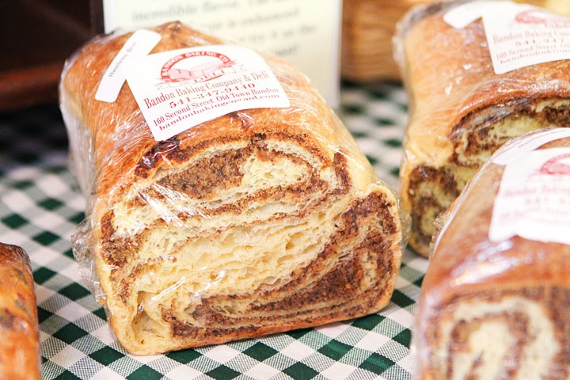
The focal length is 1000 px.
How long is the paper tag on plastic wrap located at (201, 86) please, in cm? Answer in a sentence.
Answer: Taking its longest dimension, the paper tag on plastic wrap located at (201, 86) measures about 6.5 centimeters.
